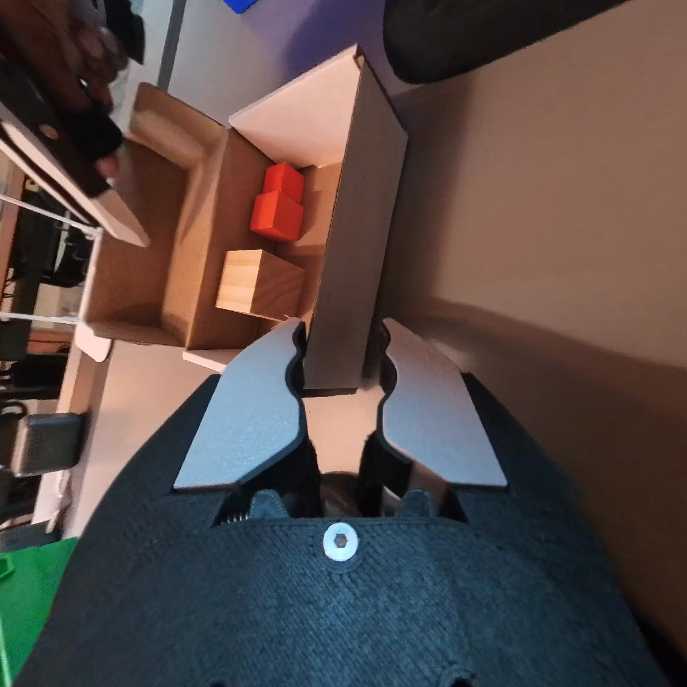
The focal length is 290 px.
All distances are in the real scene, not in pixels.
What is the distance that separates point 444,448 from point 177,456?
0.06 metres

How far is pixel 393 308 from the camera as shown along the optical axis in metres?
0.17

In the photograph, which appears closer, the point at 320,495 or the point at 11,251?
the point at 320,495

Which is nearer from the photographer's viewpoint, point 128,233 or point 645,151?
point 645,151

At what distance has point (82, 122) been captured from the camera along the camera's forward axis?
0.16 meters

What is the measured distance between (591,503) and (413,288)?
117mm

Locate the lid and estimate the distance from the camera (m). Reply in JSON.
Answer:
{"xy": [141, 241], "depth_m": 0.206}

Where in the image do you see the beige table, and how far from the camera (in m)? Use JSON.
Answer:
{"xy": [520, 223], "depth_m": 0.133}

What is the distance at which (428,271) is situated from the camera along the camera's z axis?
0.15 meters

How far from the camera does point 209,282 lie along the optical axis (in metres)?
0.19

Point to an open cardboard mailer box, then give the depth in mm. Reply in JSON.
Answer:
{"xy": [345, 260], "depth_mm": 138}

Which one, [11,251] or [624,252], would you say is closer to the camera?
[624,252]

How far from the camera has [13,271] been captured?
1296 millimetres

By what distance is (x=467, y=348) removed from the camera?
0.459 feet

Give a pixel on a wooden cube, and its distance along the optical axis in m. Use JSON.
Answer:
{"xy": [260, 284], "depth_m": 0.176}

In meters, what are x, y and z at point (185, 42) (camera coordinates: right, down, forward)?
(-0.205, -0.391, 0.374)

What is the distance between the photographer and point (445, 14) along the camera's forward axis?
14.5 centimetres

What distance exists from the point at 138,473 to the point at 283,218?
175mm

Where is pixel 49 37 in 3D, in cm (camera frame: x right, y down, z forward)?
(-14.8, -15.4, 14.5)

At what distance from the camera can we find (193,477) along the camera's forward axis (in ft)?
0.21

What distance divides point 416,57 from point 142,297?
0.23 metres
